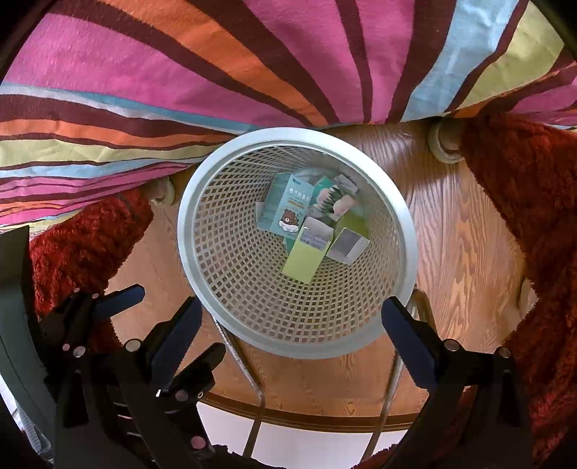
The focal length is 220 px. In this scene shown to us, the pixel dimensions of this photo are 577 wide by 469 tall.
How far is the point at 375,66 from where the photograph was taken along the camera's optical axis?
7.7cm

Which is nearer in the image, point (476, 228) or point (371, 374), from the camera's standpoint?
point (476, 228)

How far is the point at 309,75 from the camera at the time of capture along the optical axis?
8.8cm

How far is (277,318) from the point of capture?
0.917ft

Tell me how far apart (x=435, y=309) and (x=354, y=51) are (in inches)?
20.45

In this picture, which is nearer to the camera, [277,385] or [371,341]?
[371,341]

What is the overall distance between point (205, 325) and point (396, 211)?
2.178 feet

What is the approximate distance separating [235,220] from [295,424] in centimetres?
84.0

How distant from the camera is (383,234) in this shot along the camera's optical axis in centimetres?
23.7

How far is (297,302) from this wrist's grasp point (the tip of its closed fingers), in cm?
18.5

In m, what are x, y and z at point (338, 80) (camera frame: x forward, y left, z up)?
(0.093, -0.024, 0.082)

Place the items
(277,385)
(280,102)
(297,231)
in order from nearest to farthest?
(280,102), (297,231), (277,385)

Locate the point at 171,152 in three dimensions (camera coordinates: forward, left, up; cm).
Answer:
(17.3, 11.3, 7.8)

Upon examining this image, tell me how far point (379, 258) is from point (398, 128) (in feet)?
0.786

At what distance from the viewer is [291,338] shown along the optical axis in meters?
0.252

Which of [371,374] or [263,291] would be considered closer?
[263,291]

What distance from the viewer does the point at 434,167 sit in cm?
32.6

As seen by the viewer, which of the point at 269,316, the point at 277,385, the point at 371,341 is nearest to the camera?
the point at 371,341

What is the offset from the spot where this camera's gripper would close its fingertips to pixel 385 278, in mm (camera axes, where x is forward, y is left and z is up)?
(90, -98, -9)

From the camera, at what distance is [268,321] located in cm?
27.5

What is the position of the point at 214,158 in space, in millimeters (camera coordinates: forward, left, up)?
(183, 72, 71)

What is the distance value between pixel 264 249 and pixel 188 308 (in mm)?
269

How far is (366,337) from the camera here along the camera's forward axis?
20.5 cm

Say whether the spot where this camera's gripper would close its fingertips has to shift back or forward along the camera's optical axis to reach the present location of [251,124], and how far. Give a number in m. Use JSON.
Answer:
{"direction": "forward", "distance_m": 0.026}

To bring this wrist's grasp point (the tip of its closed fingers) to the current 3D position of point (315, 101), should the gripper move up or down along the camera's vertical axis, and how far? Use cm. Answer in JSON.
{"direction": "up", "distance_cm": 12.5}

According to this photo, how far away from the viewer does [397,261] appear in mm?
187

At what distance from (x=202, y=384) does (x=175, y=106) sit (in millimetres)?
149
